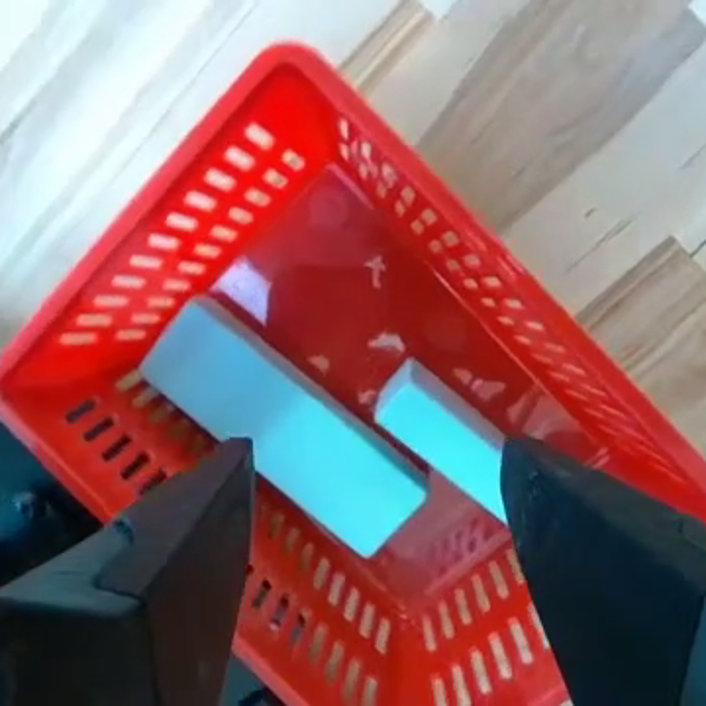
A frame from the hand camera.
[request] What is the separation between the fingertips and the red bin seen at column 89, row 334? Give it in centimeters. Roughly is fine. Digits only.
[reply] 10
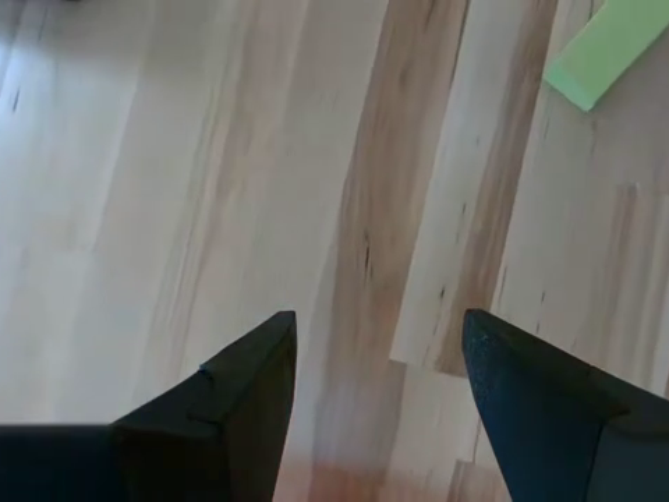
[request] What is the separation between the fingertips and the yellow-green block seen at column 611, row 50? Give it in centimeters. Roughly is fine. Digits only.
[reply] 20
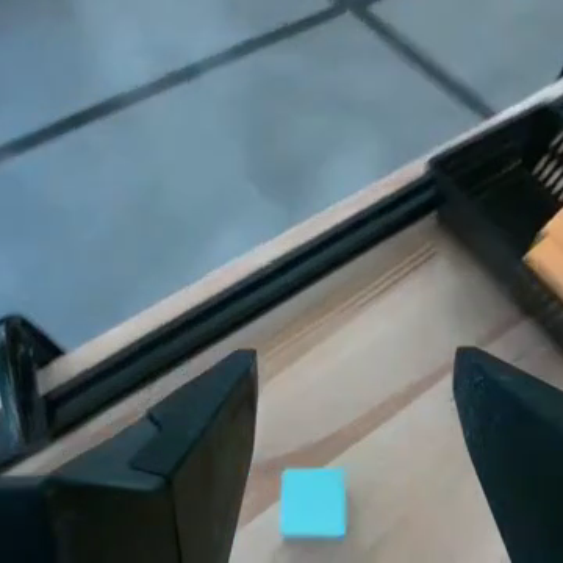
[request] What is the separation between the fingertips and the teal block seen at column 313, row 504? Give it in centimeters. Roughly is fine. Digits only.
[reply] 15
